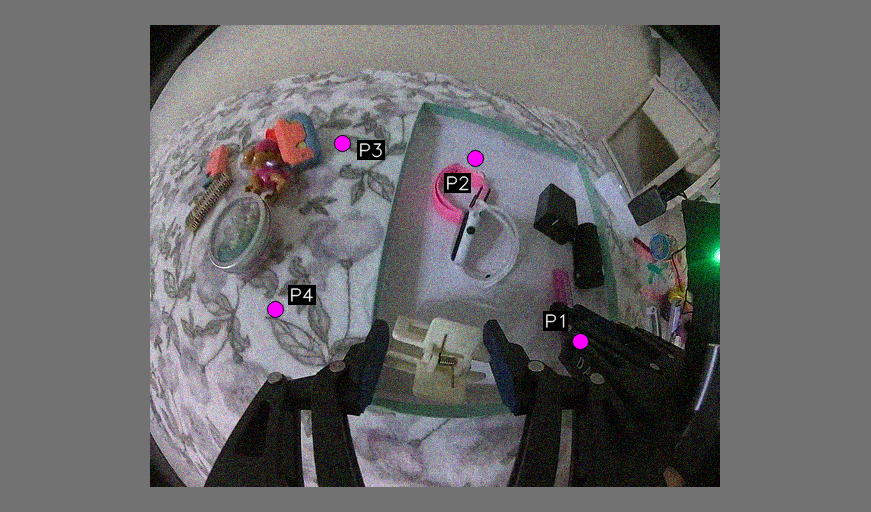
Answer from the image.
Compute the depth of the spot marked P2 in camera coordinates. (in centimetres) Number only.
21.8

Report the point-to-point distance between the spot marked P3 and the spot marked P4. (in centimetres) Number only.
18.2

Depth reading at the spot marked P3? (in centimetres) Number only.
19.6

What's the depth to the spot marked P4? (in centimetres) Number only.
13.9

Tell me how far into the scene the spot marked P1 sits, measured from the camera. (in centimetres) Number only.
9.1

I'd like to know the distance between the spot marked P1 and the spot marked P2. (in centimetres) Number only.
20.7

